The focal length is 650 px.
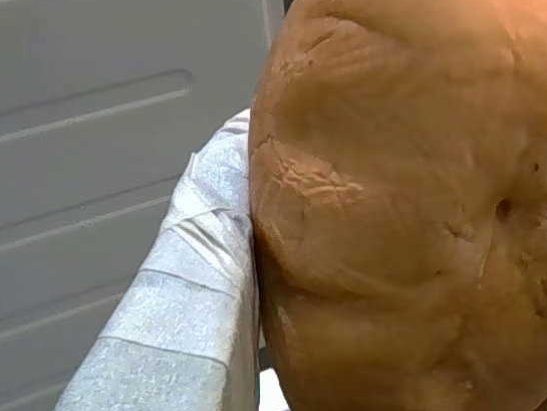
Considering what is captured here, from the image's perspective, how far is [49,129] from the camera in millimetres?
261

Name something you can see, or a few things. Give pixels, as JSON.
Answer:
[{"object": "orange-tan bread", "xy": [444, 175]}]

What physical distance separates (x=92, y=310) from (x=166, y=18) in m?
0.157

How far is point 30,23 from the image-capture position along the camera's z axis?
0.232 meters

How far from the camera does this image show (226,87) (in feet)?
0.881

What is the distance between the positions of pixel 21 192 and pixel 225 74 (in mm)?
94

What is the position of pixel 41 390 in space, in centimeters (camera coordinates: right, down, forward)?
(-11.7, 9.4, 36.1)

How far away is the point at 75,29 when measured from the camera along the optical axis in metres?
0.237

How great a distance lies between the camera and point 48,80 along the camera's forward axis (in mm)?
247

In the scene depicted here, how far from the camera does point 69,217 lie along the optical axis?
11.53 inches

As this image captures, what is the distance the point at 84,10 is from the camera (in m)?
0.233

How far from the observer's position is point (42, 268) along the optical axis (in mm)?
308

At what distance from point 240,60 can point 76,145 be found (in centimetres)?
7.2

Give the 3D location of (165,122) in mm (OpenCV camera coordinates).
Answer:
(-43, -34, 273)
